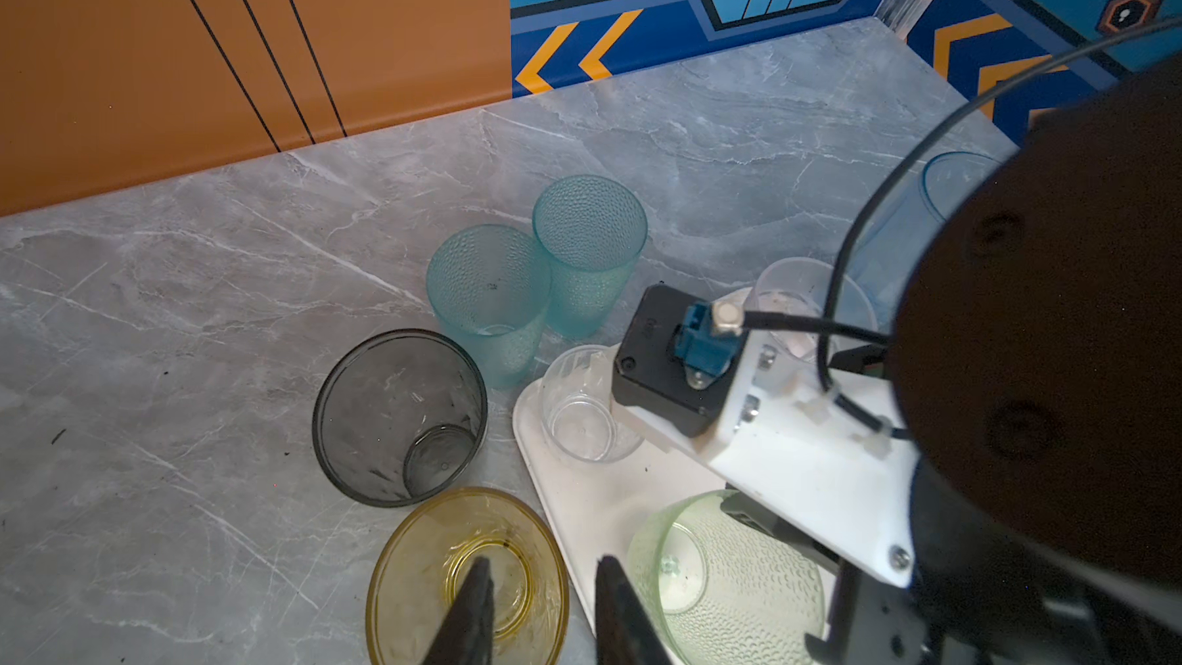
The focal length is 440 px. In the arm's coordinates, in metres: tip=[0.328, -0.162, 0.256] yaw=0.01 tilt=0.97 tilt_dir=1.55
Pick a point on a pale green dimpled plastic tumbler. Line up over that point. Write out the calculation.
Pale green dimpled plastic tumbler: pixel (590, 221)
Going straight down, the gripper lands at: (524, 589)
Gap right in the picture ≈ 0.042 m
Gap up in the picture ≈ 0.213 m
Picture right, in the arm's axes = (cos(yaw), sin(yaw)) = (cos(0.01), sin(0.01)) = (1.000, 0.010)
Picture up, in the arm's axes = (-sin(yaw), cos(yaw)) = (-0.010, 1.000)
Move = gap right × picture right + gap up × picture up = 0.042 × (1.000, 0.010) + 0.213 × (-0.010, 1.000) = (0.040, 0.213) m
Goal = tip + move = (0.328, -0.162) + (0.040, 0.213) = (0.368, 0.051) m
Length of the move = √(0.040² + 0.213²) = 0.217 m
Lined up to begin with (within 0.02 m)? 0.217 ≥ 0.02, so no
